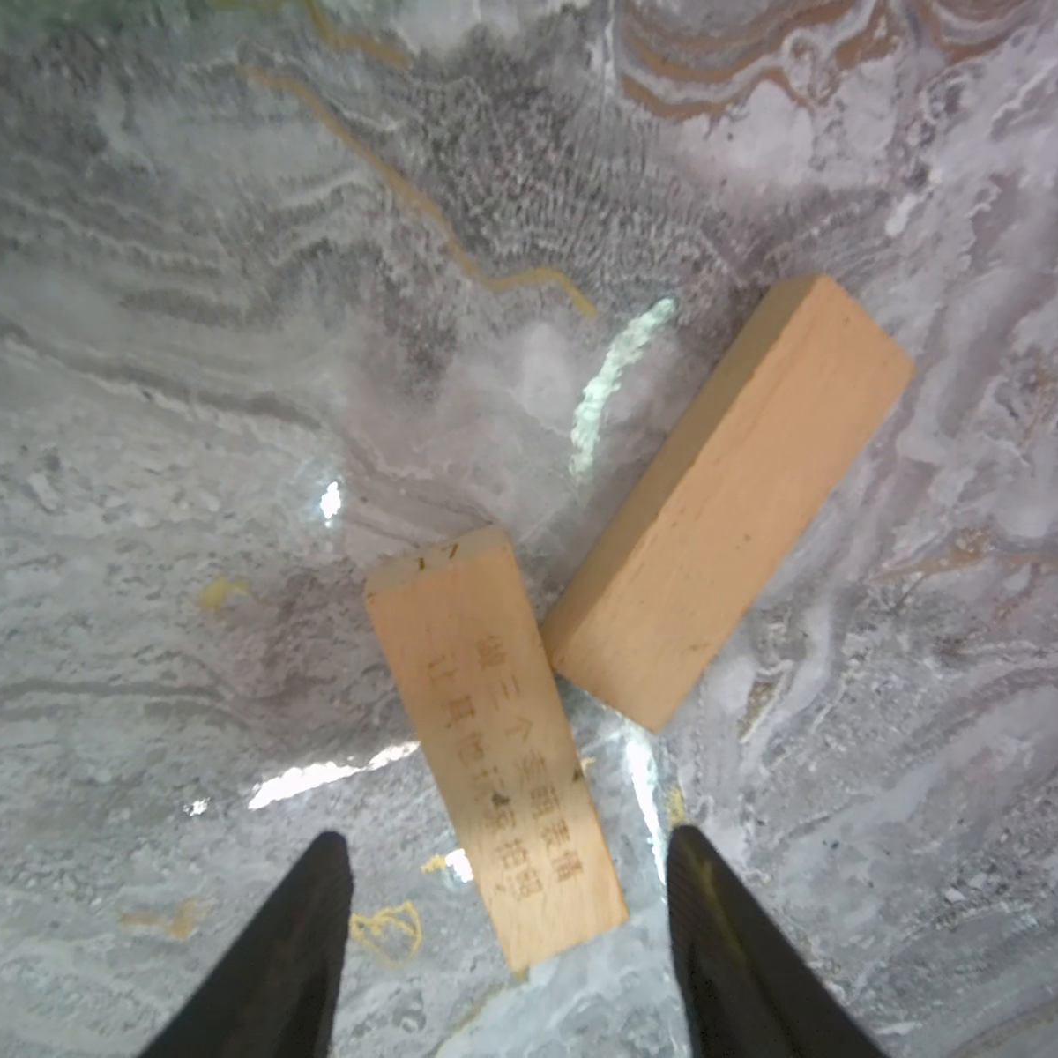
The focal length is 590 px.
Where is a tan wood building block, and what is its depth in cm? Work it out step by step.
Position in the image: (449, 600)
Endpoints: (434, 774), (567, 725)
Span in the image = sqrt((567 - 434)**2 + (774 - 725)**2) = 142 px
Real span ~ 2.4 cm
Depth = focal length * real span / span in the image = 590 * 2.4 / 142 = 10.0 cm
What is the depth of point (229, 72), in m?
0.087
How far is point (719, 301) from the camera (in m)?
0.107
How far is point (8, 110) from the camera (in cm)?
8.3
